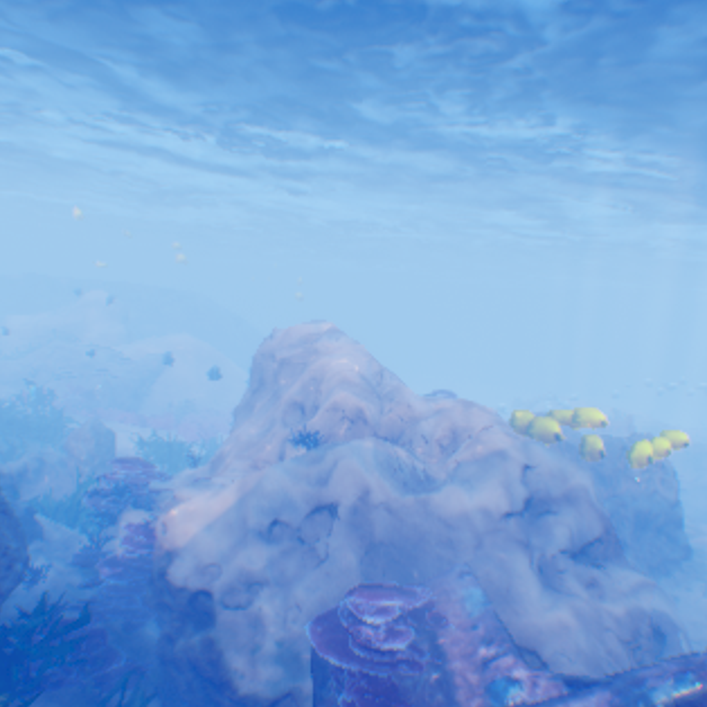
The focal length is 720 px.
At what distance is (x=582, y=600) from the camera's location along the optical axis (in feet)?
34.7

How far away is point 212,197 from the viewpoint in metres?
46.6

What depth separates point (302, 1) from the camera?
16.1 m

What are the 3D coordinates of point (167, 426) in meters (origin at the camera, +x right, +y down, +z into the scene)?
(-7.79, 3.07, 30.12)

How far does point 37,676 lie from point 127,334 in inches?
1297

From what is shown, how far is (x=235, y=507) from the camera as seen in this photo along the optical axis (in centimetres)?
1211

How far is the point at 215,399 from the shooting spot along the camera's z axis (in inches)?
1475

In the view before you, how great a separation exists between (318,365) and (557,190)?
21.4 m

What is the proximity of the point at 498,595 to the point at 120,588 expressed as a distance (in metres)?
6.57

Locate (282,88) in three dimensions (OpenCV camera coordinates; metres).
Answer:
(-2.22, -8.25, 22.56)

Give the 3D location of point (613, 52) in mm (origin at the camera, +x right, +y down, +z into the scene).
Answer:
(6179, -7149, 17231)

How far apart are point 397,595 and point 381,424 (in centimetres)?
624

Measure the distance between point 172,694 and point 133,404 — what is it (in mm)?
24692

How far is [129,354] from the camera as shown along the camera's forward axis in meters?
37.7

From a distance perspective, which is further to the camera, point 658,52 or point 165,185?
point 165,185

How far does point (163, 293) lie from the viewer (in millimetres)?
50151

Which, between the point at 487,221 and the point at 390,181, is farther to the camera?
the point at 487,221

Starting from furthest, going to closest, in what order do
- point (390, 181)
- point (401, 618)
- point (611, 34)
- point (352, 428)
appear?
1. point (390, 181)
2. point (611, 34)
3. point (352, 428)
4. point (401, 618)

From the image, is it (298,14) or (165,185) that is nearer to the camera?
(298,14)

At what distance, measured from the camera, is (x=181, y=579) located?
11.3 meters

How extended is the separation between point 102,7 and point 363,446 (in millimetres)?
12958

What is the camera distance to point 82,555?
45.1ft

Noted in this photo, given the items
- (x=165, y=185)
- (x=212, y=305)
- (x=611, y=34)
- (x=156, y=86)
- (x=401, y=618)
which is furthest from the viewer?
(x=212, y=305)
